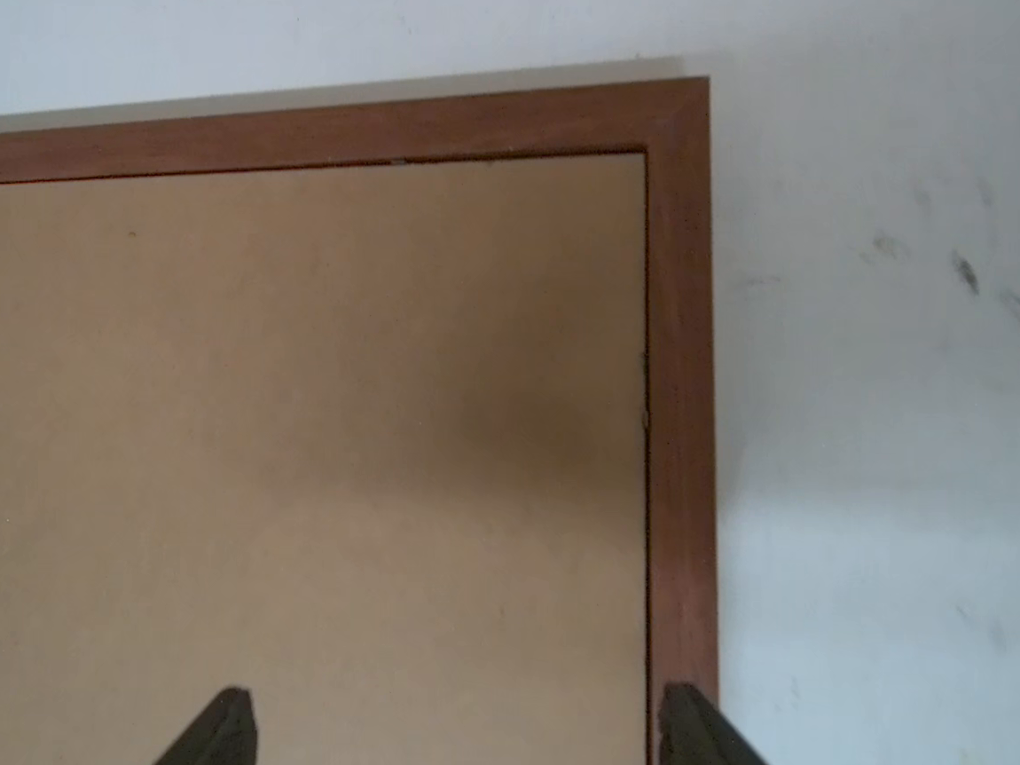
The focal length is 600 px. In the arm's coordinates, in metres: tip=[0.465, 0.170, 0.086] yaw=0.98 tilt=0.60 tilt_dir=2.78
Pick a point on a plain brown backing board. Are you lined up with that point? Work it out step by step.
Plain brown backing board: at (136, 416)
Spot straight below the gripper: (488, 615)
Error right in the image ≈ -0.104 m
Error up in the image ≈ 0.052 m
Image right, in the arm's axes = (cos(yaw), sin(yaw)) = (cos(0.98), sin(0.98)) = (0.557, 0.830)
Image up, in the arm's axes = (-sin(yaw), cos(yaw)) = (-0.830, 0.557)
Move = error right * image right + error up * image up = -0.104 * (0.557, 0.830) + 0.052 * (-0.830, 0.557) = (-0.101, -0.057) m
Goal = tip + move = (0.465, 0.170) + (-0.101, -0.057) = (0.364, 0.113) m
Distance to move = sqrt((-0.101)^2 + (-0.057)^2) = 0.116 m
Lined up (within 0.02 m)? 0.116 >= 0.02, so no
